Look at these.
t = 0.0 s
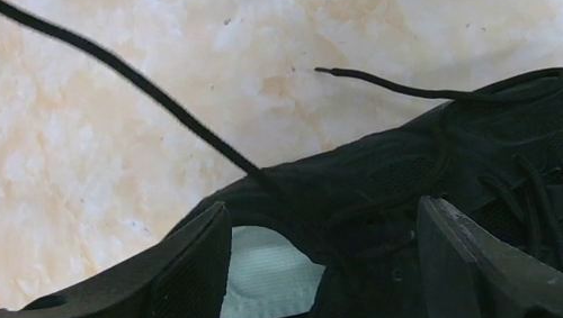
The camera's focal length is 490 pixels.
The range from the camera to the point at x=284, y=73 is thirty centimetres.
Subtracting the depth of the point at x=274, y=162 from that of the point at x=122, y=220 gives six centimetres.
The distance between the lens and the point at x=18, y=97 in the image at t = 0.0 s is forty-three centimetres.
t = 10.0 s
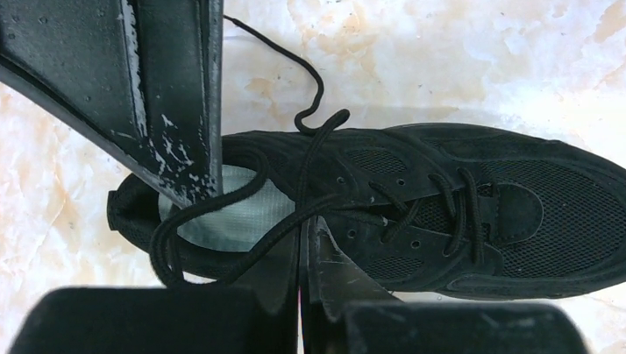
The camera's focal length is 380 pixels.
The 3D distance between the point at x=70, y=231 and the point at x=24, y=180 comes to eight centimetres.
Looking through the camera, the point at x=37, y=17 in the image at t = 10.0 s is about ten centimetres away.
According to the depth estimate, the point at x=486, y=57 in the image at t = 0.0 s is twenty-four centimetres from the camera.
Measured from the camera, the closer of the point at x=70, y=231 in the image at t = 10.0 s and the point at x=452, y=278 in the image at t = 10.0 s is the point at x=452, y=278 in the image at t = 10.0 s.
